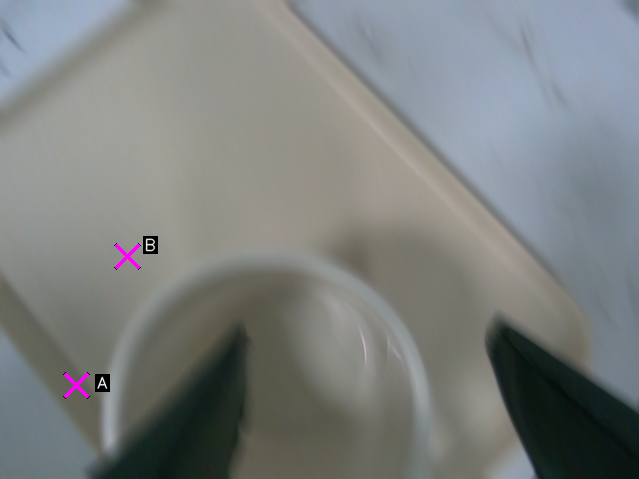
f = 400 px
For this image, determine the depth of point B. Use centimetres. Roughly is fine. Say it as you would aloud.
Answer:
twenty-two centimetres
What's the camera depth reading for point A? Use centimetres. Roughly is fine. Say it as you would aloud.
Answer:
twenty centimetres
